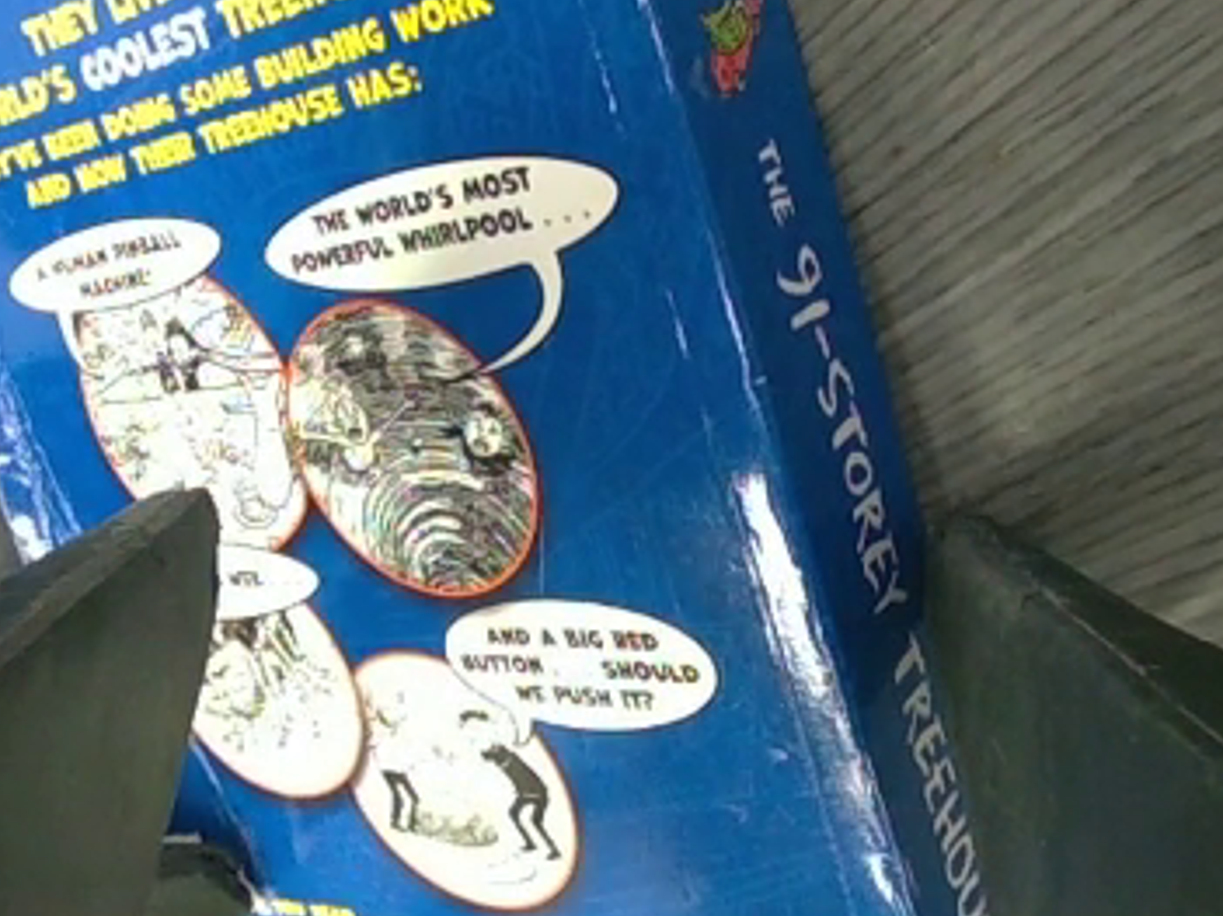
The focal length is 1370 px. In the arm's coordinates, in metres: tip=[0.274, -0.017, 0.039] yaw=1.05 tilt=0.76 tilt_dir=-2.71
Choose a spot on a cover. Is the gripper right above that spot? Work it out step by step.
Cover: pixel (482, 332)
Where the gripper would land: (565, 525)
Offset right in the image ~ -0.007 m
Offset up in the image ~ 0.022 m
Image right, in the arm's axes = (cos(yaw), sin(yaw)) = (cos(1.05), sin(1.05)) = (0.498, 0.867)
Image up, in the arm's axes = (-sin(yaw), cos(yaw)) = (-0.867, 0.498)
Move = offset right * image right + offset up * image up = -0.007 * (0.498, 0.867) + 0.022 * (-0.867, 0.498) = (-0.023, 0.005) m
Goal = tip + move = (0.274, -0.017) + (-0.023, 0.005) = (0.251, -0.012) m
Length of the move = sqrt((-0.023)**2 + 0.005**2) = 0.024 m
Lined up (within 0.02 m)? 0.024 >= 0.02, so no
